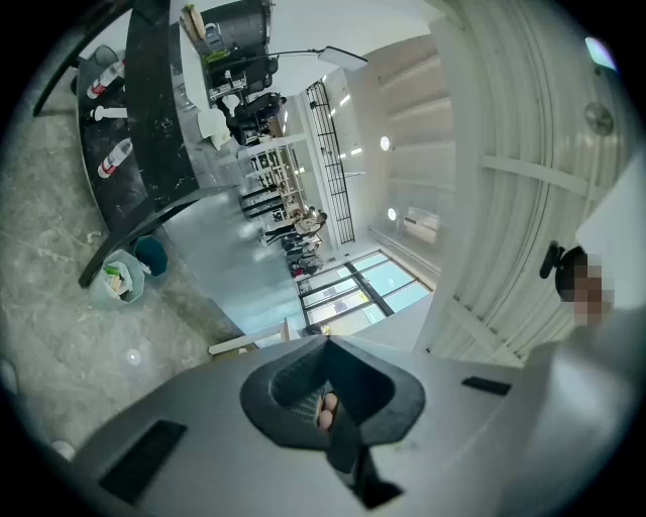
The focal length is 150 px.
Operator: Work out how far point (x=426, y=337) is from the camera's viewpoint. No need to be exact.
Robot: About 2.8 m.
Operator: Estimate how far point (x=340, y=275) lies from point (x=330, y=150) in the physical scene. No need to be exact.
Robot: About 5.3 m.
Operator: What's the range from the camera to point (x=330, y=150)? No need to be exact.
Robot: About 5.4 m.
